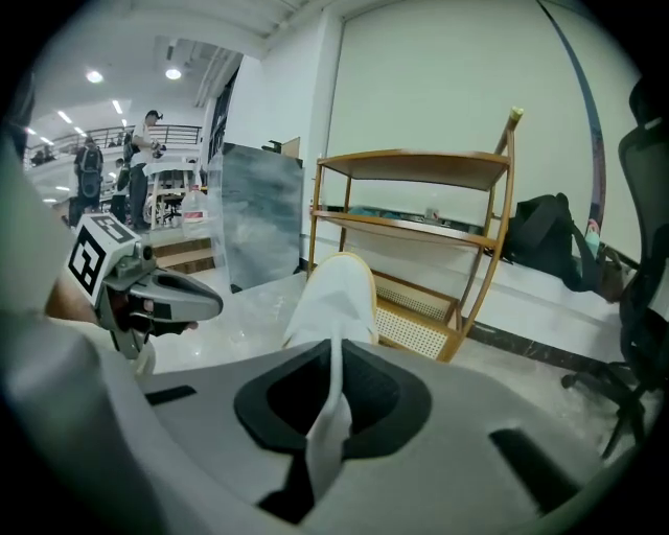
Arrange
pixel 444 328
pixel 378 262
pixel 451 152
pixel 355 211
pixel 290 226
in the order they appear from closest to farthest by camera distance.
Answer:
pixel 451 152 < pixel 444 328 < pixel 378 262 < pixel 355 211 < pixel 290 226

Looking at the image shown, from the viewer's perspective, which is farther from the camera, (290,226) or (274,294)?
(290,226)

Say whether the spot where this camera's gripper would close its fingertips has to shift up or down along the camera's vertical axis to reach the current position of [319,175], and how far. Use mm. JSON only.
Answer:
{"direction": "up", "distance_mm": 422}

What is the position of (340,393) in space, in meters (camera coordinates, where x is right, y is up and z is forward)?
(0.002, -0.097, 0.095)

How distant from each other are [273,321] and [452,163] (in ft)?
2.892

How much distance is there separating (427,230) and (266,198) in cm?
83.5

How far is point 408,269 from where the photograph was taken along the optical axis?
727 millimetres

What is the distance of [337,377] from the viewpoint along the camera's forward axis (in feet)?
0.316

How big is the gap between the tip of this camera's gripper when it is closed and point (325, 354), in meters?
0.015

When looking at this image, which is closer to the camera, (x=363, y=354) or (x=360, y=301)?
(x=363, y=354)

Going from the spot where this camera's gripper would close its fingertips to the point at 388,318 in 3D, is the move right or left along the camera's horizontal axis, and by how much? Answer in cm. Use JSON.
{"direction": "right", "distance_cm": 18.1}

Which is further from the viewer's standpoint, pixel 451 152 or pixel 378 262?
pixel 378 262

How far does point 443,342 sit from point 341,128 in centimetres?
133.7

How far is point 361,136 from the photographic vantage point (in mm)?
856

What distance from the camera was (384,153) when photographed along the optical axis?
421 millimetres

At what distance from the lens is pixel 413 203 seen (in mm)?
796

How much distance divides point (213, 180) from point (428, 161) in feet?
3.501

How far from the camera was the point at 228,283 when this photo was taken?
81.9cm

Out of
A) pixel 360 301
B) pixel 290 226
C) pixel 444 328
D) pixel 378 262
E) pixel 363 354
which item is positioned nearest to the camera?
pixel 363 354

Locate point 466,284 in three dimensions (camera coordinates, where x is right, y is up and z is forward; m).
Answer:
(0.557, -0.103, 0.562)

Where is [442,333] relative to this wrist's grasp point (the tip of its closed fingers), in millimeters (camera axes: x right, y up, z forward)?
(325, -168, 292)

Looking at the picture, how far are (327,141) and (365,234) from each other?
0.802 m

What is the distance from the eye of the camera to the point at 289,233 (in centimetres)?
102.0

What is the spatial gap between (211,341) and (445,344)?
0.828m

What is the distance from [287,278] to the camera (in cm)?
108.1

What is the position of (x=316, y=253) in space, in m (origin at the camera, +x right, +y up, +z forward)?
(-0.151, 0.054, 1.096)

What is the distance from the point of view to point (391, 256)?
0.767 m
